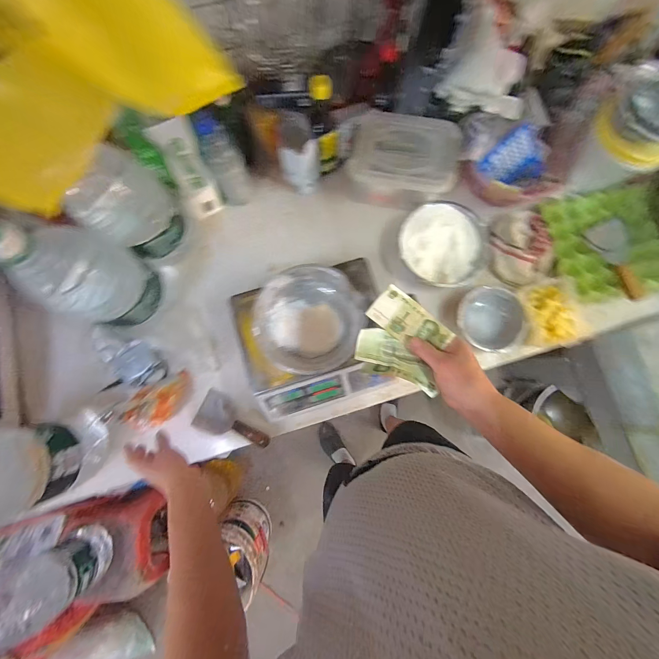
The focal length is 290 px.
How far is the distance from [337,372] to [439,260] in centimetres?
39.2

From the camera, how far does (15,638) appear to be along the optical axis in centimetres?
69.3

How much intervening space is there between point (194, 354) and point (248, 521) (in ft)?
2.914

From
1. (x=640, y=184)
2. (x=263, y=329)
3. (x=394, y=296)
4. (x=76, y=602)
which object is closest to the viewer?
(x=394, y=296)

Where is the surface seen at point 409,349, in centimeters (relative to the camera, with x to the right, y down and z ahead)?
(11.8, 3.0, 42.0)

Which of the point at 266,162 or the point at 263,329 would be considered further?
the point at 266,162

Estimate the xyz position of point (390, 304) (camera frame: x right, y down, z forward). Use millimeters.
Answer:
(93, -39, 434)

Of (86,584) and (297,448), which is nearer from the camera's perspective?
(86,584)

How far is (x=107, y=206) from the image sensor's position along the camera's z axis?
0.683 m

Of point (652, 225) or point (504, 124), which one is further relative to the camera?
point (652, 225)

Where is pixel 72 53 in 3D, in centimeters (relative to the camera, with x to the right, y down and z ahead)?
(-15.9, -17.1, 17.7)

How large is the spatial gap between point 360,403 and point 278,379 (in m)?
0.233

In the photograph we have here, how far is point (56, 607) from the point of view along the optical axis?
78.0cm

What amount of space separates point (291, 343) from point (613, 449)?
960mm

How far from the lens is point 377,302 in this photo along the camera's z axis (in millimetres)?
436

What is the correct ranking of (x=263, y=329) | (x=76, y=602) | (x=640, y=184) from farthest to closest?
(x=76, y=602)
(x=640, y=184)
(x=263, y=329)

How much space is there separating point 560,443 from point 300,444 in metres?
1.303

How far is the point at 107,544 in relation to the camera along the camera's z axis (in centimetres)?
97.9

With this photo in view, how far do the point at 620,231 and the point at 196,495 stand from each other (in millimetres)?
1115

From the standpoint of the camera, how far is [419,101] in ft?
2.144

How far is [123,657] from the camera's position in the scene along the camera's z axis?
46.97 inches

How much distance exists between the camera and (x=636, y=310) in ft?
2.340

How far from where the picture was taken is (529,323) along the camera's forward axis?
0.690m
